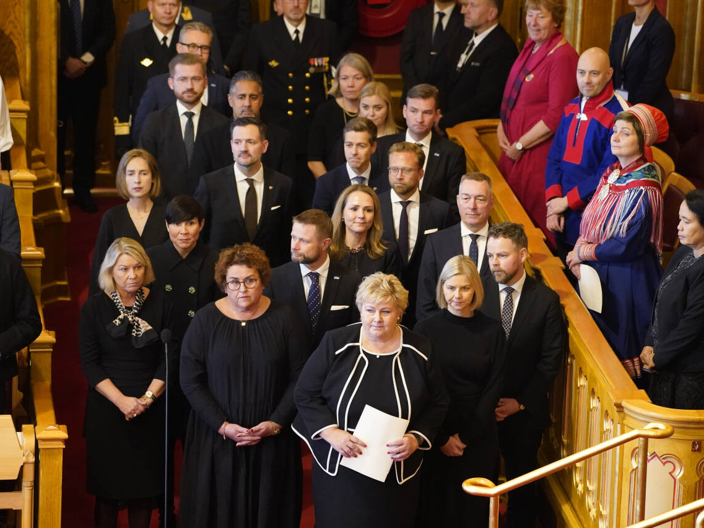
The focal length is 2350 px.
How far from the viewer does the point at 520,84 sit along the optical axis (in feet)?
41.2

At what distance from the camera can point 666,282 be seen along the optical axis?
9175mm

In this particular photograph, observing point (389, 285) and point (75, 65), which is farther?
point (75, 65)

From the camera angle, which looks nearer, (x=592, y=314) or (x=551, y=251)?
(x=592, y=314)

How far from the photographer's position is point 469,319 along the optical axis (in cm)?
895

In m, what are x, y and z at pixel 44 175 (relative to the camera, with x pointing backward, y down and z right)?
(-14.40, -0.54, -1.88)

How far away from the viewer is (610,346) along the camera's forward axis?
9.49 metres

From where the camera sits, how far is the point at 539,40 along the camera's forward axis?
12307 mm

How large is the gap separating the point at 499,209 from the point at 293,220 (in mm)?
2071

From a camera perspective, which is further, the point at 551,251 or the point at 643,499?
the point at 551,251

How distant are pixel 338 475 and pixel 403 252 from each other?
2.44 metres

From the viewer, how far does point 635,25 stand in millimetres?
13676

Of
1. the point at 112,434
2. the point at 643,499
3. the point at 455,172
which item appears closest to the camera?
the point at 643,499

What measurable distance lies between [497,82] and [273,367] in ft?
18.1

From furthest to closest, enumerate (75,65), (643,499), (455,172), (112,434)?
(75,65), (455,172), (112,434), (643,499)

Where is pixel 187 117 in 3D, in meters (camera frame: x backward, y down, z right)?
(-12.29, -0.77, -0.86)

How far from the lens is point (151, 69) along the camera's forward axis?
14.3 m

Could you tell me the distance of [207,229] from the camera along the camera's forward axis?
1123 cm

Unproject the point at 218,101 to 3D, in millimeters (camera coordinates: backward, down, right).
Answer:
(-13193, -910, -747)

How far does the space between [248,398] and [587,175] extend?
110 inches

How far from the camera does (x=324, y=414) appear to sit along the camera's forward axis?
28.0ft

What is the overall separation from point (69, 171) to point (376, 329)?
9.17m

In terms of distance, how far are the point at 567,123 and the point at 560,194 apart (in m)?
0.36
